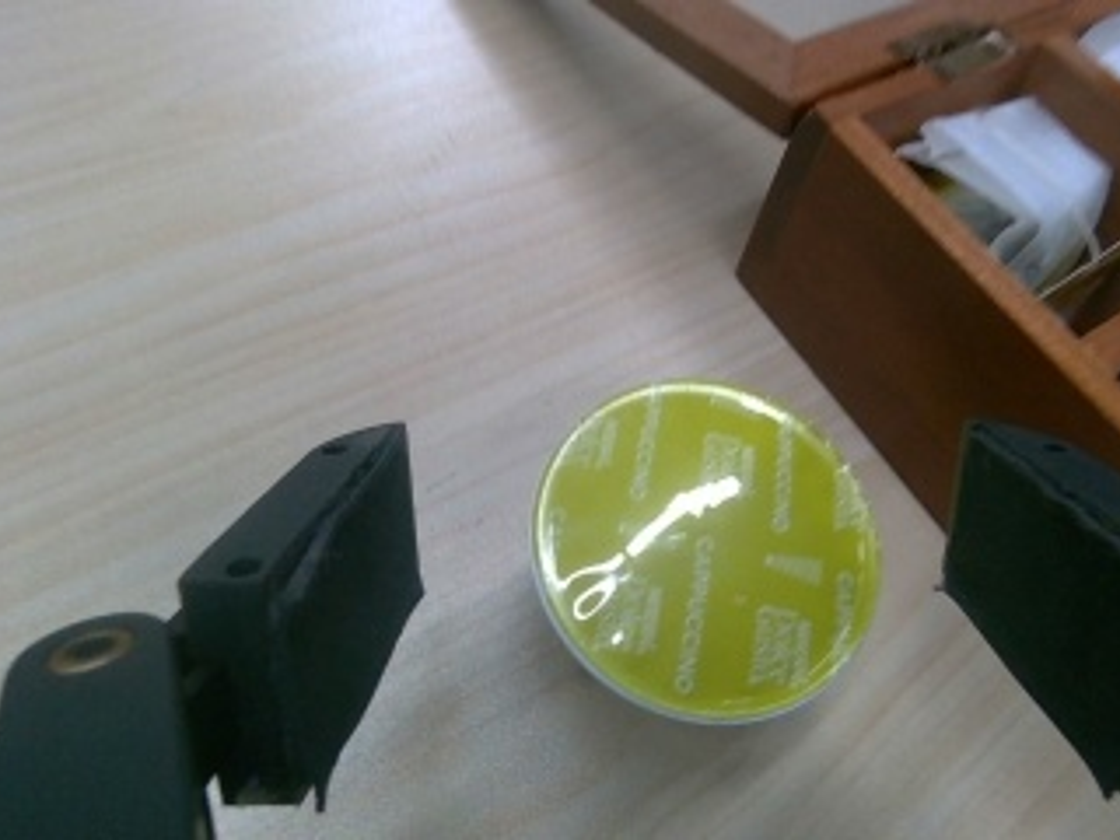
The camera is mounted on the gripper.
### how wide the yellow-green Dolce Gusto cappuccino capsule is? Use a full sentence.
Edge to edge, the yellow-green Dolce Gusto cappuccino capsule spans 5.1 cm.

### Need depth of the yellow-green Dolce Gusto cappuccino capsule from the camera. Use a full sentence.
From the lens, the yellow-green Dolce Gusto cappuccino capsule is about 10.9 cm away.

